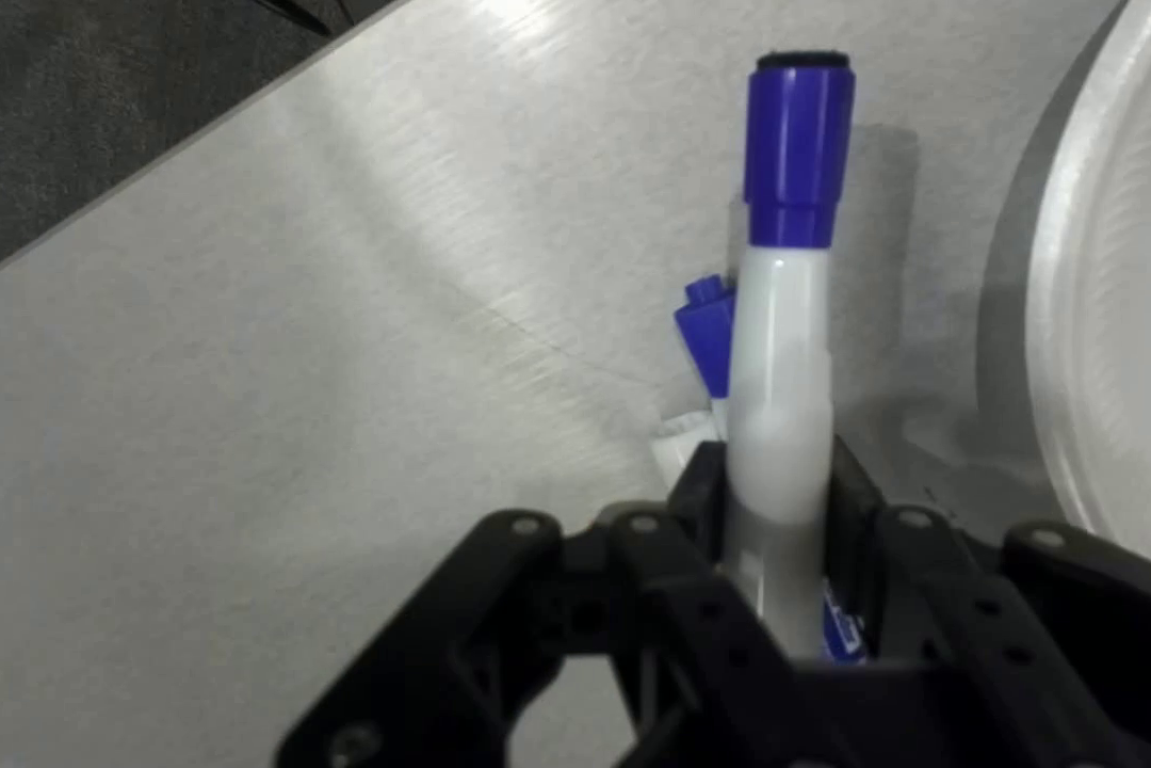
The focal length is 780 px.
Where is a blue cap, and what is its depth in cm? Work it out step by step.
Position in the image: (801, 86)
Edges: (794, 246), (803, 53)
Size in the image = √((803 − 794)² + (246 − 53)²) = 193 px
Actual size ≈ 3.3 cm
Distance from the camera = focal length × actual size / size in the image = 780 × 3.3 / 193 = 13.3 cm
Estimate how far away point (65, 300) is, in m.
0.242
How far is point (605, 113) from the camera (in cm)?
19.4
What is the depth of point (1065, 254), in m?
0.160
